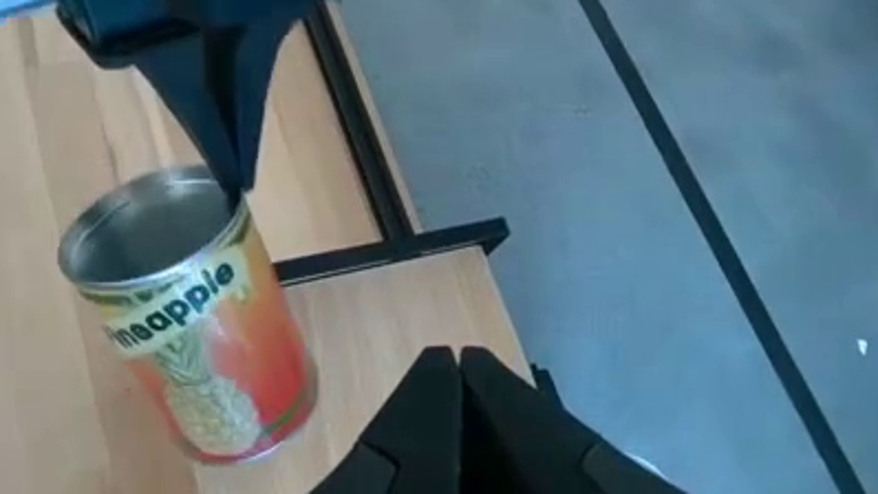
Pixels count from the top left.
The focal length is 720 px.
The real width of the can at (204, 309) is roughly 6.2 cm.
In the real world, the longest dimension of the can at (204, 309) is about 11.6 cm.
